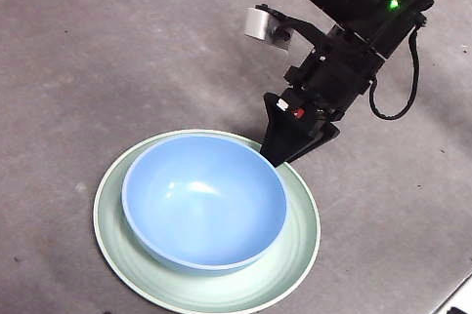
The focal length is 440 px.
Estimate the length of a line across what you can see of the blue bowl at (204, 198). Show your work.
Real size ~ 14.2 cm
Opposite edges: (122, 203), (286, 203)
Size in pixels = 286 - 122 = 164 px
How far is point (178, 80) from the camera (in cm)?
51.8
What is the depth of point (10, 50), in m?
0.476
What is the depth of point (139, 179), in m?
0.377
